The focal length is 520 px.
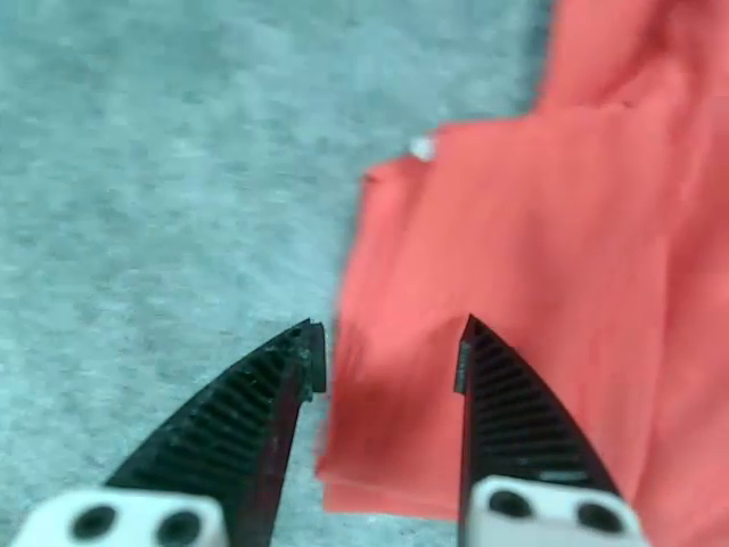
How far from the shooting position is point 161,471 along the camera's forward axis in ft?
0.274

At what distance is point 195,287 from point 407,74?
0.248 ft

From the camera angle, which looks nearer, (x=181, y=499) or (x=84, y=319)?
(x=181, y=499)

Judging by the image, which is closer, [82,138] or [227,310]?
[82,138]

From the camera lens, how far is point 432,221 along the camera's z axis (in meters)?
0.127

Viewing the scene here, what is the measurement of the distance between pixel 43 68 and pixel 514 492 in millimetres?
125

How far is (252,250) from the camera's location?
0.132 meters

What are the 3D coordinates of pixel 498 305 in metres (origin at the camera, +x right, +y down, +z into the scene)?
(0.036, 0.010, 0.134)

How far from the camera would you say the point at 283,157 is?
121 mm

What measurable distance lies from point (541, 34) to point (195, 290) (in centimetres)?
10.2

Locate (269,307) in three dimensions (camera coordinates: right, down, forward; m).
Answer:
(-0.024, 0.011, 0.139)

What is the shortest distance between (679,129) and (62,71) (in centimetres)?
13.6

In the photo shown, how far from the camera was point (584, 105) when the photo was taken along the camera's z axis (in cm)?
11.6

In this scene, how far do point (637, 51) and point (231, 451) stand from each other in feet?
0.376

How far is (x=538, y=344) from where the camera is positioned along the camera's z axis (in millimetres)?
136

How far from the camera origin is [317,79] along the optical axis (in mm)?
113

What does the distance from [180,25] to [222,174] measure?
0.032 meters

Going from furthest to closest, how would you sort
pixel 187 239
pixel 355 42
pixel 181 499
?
pixel 187 239 → pixel 355 42 → pixel 181 499

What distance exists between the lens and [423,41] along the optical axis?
10.9cm

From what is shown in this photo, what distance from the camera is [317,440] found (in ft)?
0.515

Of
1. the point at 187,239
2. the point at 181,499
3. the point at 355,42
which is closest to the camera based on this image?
the point at 181,499

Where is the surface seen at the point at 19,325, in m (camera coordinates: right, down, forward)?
(-0.093, 0.016, 0.144)

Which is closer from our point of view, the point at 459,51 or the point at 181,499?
the point at 181,499
